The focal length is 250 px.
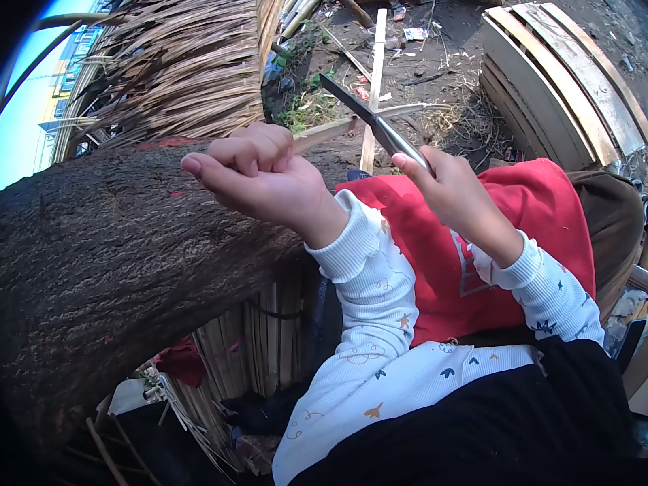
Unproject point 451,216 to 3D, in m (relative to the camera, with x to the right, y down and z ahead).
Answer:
(0.126, -0.026, 0.224)

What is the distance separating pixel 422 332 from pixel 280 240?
0.27 meters

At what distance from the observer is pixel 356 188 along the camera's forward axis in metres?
0.35

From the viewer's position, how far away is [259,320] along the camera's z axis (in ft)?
2.37

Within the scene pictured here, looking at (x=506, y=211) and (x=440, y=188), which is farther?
(x=506, y=211)

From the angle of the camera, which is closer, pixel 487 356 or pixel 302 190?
pixel 302 190

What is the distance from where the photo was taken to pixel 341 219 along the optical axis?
0.24 metres

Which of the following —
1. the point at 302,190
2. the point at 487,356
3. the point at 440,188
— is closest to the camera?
the point at 302,190

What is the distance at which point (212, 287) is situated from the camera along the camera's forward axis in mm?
257

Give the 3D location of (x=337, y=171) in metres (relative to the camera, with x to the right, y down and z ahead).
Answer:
(0.028, -0.159, 0.540)

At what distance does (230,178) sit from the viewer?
14.6 cm

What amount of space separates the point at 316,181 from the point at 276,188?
0.161 ft

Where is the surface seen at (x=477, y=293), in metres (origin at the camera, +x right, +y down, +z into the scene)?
(0.247, 0.084, 0.344)

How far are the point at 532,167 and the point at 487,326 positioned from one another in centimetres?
27.7

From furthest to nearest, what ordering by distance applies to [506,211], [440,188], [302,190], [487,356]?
[506,211] > [487,356] > [440,188] > [302,190]

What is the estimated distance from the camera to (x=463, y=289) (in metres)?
0.35

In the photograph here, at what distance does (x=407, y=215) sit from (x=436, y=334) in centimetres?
20.3

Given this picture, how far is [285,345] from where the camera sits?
2.354 feet

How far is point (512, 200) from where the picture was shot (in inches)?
11.49

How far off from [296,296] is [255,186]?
1.818ft

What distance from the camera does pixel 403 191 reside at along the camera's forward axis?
34.9 cm

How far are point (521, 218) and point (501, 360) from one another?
0.20m
